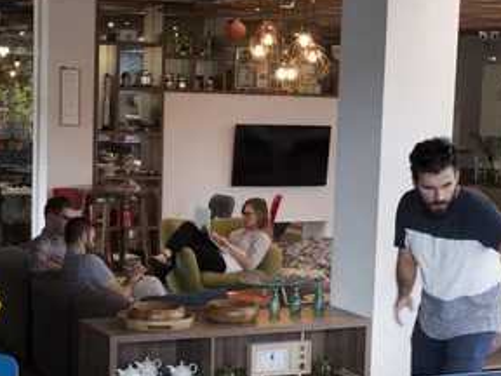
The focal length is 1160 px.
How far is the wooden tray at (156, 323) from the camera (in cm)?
599.2
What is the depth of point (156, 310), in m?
6.03
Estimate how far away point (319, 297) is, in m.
6.63
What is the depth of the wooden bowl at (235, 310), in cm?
624.6
